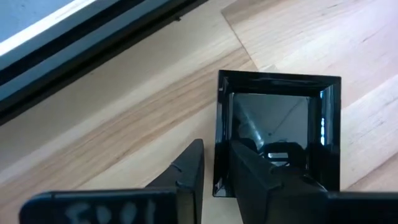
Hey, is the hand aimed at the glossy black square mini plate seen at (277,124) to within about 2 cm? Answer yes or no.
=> No
